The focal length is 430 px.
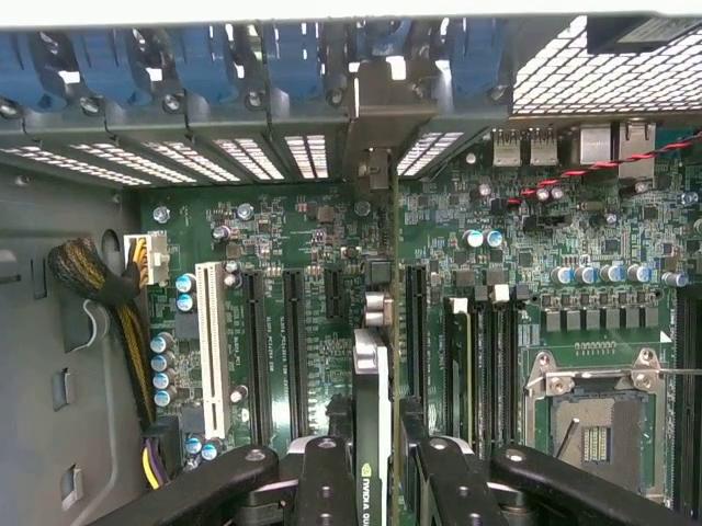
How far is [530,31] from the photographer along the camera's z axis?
0.314ft

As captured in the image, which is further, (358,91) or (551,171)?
(551,171)

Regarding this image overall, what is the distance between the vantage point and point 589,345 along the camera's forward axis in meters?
0.23

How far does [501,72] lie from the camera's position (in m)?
0.11

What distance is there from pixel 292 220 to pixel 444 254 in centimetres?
8.0

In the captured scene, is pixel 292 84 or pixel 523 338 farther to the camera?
pixel 523 338

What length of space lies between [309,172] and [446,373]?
0.12 metres

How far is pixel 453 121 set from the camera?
112 mm

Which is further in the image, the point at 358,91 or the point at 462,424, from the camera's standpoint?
the point at 462,424

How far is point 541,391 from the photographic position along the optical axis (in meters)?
0.23

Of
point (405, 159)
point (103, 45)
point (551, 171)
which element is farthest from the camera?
point (551, 171)

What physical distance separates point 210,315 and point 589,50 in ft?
0.59

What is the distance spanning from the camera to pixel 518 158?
0.668 ft

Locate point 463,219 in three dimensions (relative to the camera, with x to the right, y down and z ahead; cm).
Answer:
(5.8, -2.5, 22.1)

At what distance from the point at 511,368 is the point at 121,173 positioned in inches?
8.00

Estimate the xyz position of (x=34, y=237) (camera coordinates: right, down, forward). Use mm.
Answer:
(-110, -11, 148)

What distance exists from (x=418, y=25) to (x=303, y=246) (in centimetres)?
13.6

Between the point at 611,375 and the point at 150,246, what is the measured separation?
237 millimetres

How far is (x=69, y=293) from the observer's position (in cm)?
16.5

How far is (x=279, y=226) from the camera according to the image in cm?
21.8

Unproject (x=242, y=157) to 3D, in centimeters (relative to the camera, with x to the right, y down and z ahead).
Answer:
(-3.7, -3.8, 14.9)

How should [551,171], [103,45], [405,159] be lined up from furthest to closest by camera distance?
1. [551,171]
2. [405,159]
3. [103,45]

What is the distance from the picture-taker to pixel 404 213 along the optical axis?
0.722 ft
